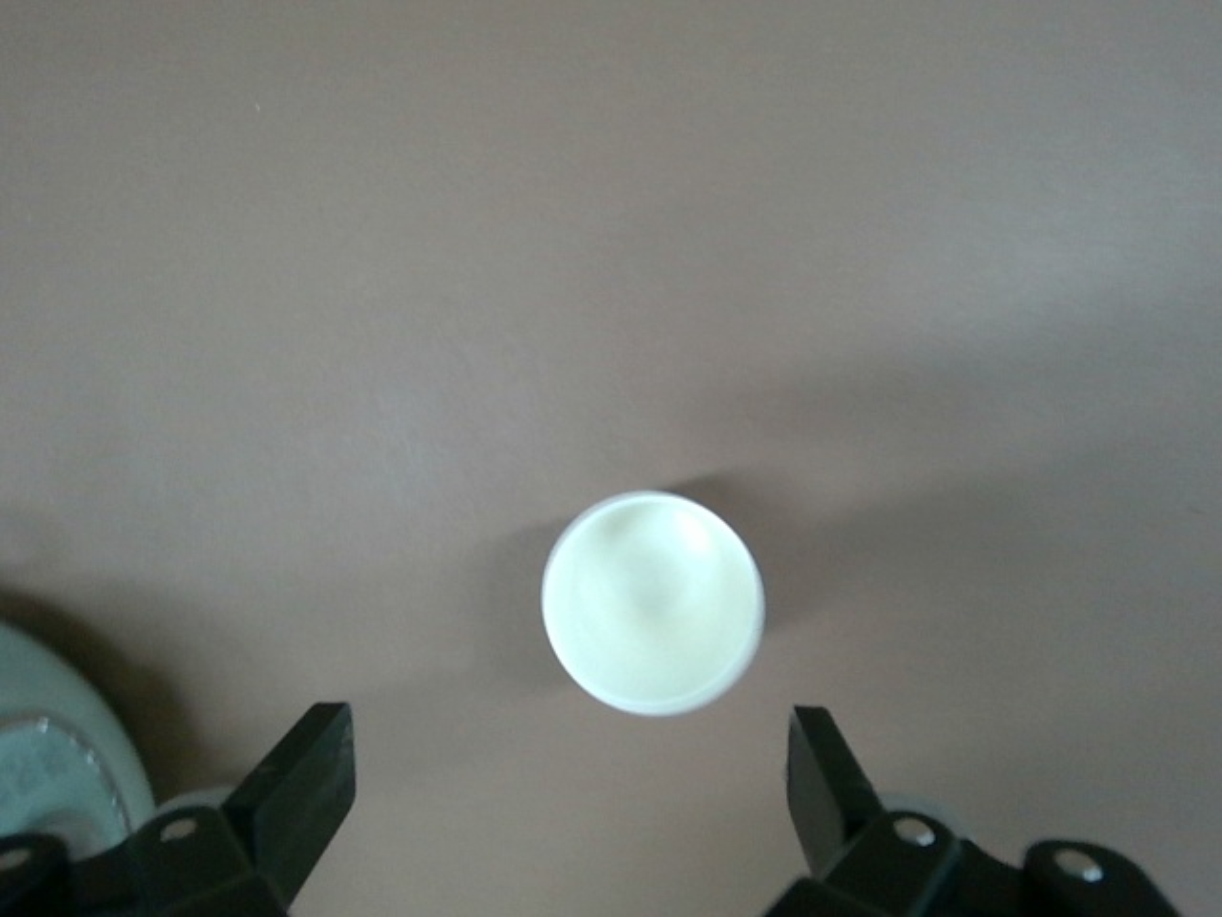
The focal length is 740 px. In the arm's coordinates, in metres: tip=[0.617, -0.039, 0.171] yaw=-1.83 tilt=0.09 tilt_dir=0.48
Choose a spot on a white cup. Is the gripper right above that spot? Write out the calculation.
White cup: pixel (652, 583)
Spot straight below the gripper: (617, 594)
Offset right in the picture ≈ 0.015 m
Offset up in the picture ≈ 0.004 m
Picture right, in the arm's axes = (cos(yaw), sin(yaw)) = (cos(-1.83), sin(-1.83)) = (-0.256, -0.967)
Picture up, in the arm's axes = (-sin(yaw), cos(yaw)) = (0.967, -0.256)
Move = offset right × picture right + offset up × picture up = 0.015 × (-0.256, -0.967) + 0.004 × (0.967, -0.256) = (0.000, -0.016) m
Target = tip + move = (0.617, -0.039) + (0.000, -0.016) = (0.617, -0.055) m
Distance to move = √(0.000² + (-0.016)²) = 0.016 m
Lined up (within 0.02 m)? 0.016 < 0.02, so yes
